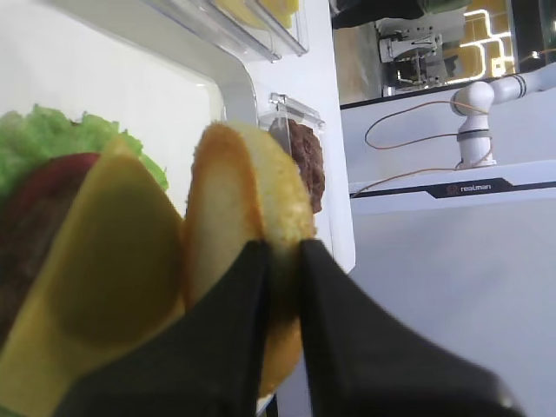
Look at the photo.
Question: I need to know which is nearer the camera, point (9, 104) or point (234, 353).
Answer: Point (234, 353).

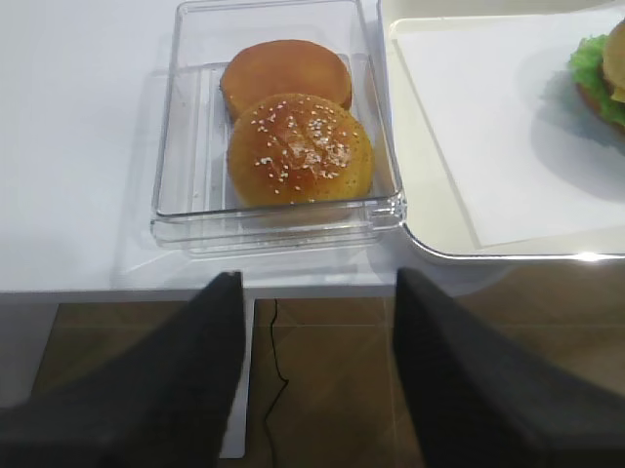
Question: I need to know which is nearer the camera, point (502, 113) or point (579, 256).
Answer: Point (579, 256).

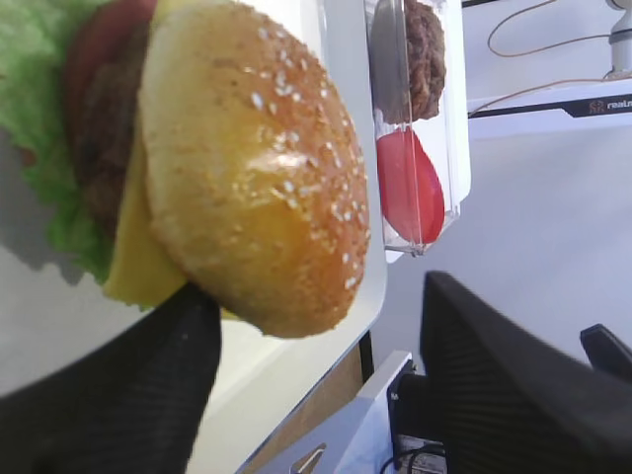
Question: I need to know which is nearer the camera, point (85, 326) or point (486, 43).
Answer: Point (85, 326).

